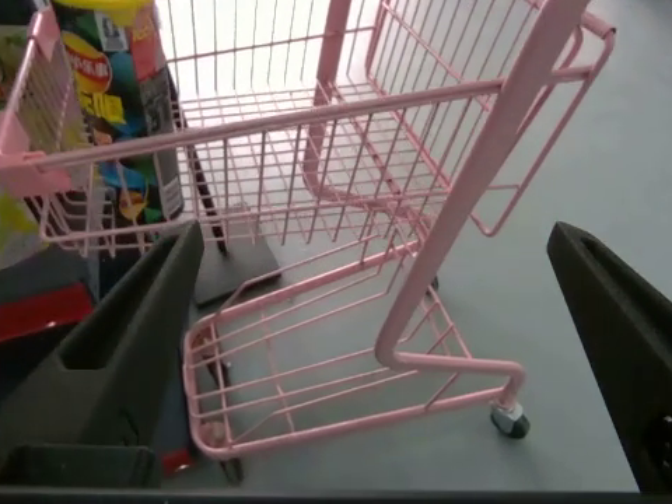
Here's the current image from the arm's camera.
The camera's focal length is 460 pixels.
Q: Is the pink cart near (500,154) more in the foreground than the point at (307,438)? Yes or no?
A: Yes.
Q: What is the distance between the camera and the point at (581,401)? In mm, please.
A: It's 983 millimetres away.
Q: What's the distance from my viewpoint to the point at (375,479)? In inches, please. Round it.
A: 35 inches from the camera.
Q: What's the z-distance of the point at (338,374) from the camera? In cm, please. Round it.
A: 102 centimetres, roughly.
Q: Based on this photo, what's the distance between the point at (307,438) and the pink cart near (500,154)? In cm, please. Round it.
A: I get 62 centimetres.
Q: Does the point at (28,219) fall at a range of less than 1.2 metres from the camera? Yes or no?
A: Yes.
